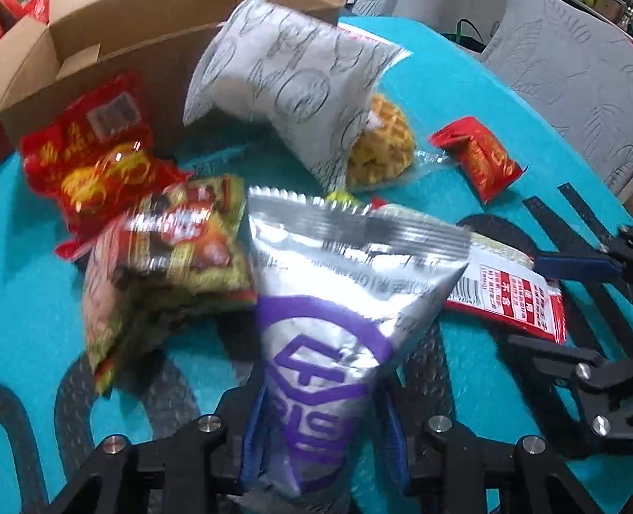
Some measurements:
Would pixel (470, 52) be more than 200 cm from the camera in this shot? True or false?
False
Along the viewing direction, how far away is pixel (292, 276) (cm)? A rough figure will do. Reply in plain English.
I'd say 8 cm.
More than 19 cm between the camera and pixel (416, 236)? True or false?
False
